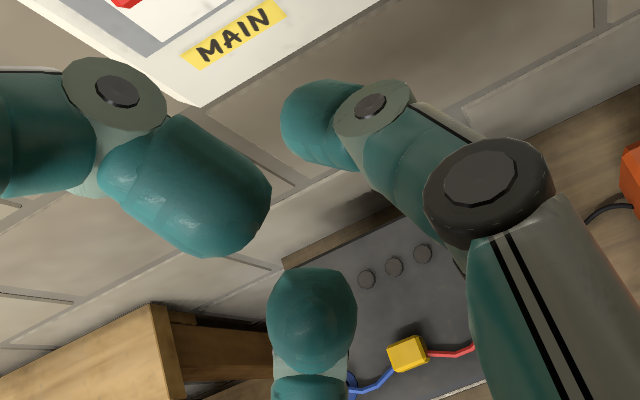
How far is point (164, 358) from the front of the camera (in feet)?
2.703

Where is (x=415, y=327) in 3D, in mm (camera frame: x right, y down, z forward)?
(93, 125, 582)

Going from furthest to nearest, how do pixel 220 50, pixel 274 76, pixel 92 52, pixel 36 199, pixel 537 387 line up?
pixel 36 199
pixel 274 76
pixel 92 52
pixel 220 50
pixel 537 387

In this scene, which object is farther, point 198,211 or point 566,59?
point 566,59

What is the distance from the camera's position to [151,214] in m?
0.091

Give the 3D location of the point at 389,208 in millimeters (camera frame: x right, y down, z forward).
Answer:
(95, 12, 816)

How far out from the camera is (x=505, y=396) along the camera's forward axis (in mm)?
64

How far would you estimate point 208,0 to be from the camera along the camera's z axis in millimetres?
240

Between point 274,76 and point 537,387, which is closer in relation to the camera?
point 537,387

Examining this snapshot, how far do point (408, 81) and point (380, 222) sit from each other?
0.302 metres

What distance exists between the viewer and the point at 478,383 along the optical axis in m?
0.629

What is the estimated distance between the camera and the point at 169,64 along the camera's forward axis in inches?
10.82

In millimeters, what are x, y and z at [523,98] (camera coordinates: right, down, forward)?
(224, -112, 655)

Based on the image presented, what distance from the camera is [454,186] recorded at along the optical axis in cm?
8.4

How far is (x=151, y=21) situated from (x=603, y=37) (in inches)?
19.81

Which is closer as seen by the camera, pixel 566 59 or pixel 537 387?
pixel 537 387

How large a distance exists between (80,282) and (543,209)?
0.724 metres

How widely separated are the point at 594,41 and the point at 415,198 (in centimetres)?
58.5

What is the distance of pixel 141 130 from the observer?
0.088 m

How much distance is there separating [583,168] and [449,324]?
295 mm

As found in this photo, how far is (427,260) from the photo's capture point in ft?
1.935

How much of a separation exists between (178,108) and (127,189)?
39.8 centimetres

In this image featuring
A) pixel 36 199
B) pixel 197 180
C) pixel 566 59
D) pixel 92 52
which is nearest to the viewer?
pixel 197 180
